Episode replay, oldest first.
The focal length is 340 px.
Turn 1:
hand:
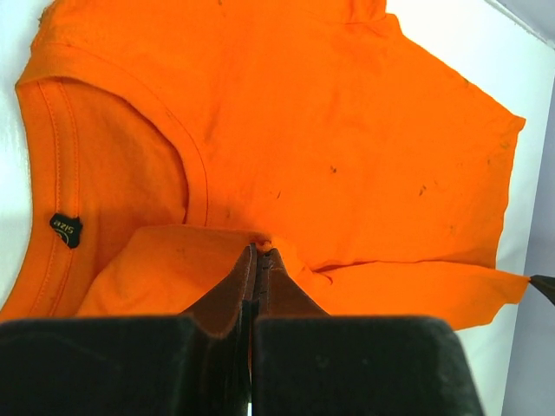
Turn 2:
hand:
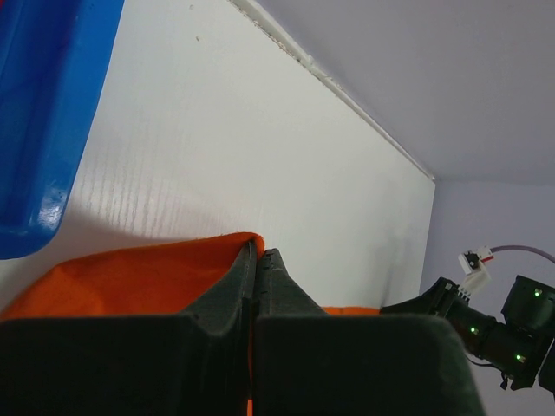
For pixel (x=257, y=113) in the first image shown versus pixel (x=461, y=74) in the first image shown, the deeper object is pixel (x=461, y=74) in the first image shown.
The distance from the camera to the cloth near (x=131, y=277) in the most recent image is 7.7 inches.
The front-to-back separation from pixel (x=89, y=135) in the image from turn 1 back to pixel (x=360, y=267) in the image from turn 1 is 5.9 inches.
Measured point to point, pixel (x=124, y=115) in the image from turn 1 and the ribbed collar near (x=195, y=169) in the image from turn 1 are 2.1 inches apart.
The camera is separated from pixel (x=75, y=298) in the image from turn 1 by 7.7 inches.
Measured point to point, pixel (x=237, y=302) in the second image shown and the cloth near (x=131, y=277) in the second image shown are 5.3 inches apart.
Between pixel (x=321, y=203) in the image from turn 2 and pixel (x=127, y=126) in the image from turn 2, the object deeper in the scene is pixel (x=321, y=203) in the image from turn 2.
